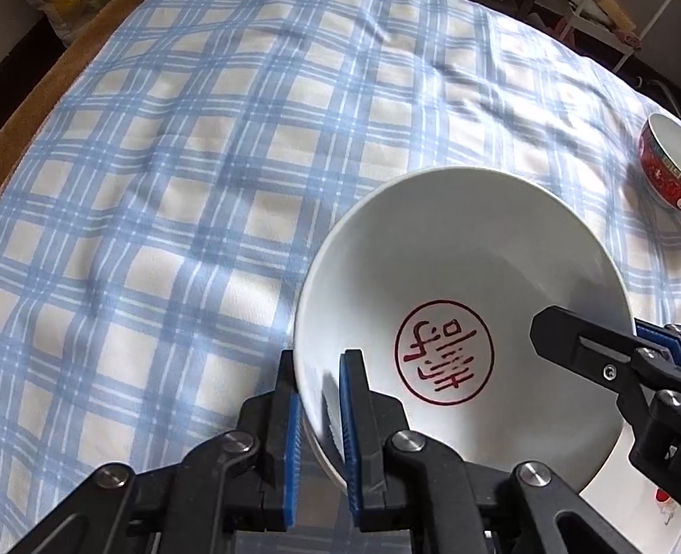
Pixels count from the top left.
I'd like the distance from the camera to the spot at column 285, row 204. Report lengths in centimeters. 23.6 cm
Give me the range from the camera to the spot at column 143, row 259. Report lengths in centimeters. 21.4 cm
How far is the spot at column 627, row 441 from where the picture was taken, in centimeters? 22.5 cm
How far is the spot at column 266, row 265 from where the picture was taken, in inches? 8.8 in
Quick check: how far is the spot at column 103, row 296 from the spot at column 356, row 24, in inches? 11.8 in
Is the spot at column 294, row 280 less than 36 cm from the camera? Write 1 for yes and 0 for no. 1
